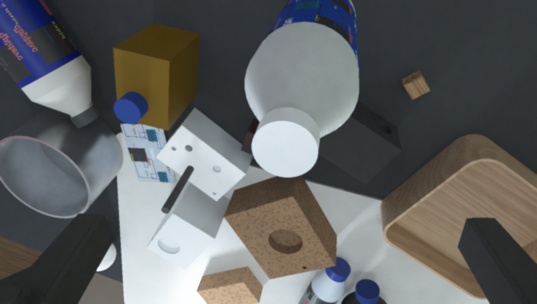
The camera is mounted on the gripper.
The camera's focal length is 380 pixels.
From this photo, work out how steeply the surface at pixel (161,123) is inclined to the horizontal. 0°
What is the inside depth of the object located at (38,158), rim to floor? 7 cm
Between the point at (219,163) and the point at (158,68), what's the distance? 13 cm
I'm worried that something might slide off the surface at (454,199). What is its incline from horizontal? 0°
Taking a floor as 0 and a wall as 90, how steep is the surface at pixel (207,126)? 90°
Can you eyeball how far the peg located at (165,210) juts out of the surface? 7 cm
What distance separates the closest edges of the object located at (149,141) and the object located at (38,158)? 1 cm
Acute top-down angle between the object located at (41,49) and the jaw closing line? 65°
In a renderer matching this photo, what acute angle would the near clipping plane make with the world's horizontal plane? 35°
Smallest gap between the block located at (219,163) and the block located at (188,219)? 2 cm
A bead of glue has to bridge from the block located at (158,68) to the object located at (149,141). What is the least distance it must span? 5 cm
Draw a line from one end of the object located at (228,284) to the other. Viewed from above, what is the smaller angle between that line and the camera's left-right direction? 28°
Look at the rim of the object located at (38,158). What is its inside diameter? 11 cm
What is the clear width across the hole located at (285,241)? 4 cm
